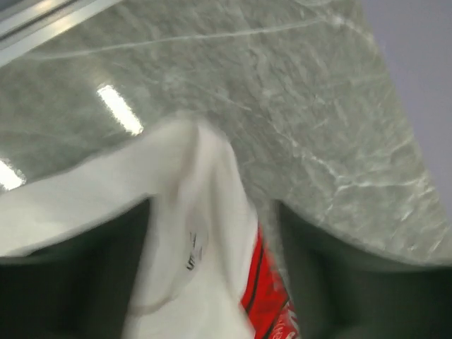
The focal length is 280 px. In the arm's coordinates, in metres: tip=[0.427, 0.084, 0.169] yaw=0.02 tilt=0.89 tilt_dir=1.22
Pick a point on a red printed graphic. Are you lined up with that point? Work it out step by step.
Red printed graphic: at (267, 305)
Spot straight below the gripper: (162, 179)
Error right in the image ≈ 0.123 m
Error up in the image ≈ -0.156 m
Image right, in the arm's axes = (cos(yaw), sin(yaw)) = (cos(0.02), sin(0.02)) = (1.000, 0.020)
Image up, in the arm's axes = (-sin(yaw), cos(yaw)) = (-0.020, 1.000)
Move = error right * image right + error up * image up = 0.123 * (1.000, 0.020) + (-0.156) * (-0.020, 1.000) = (0.126, -0.154) m
Target = tip + move = (0.427, 0.084) + (0.126, -0.154) = (0.553, -0.070) m
Distance to move = sqrt(0.126^2 + (-0.154)^2) = 0.199 m
Lined up (within 0.02 m)? 0.199 >= 0.02, so no
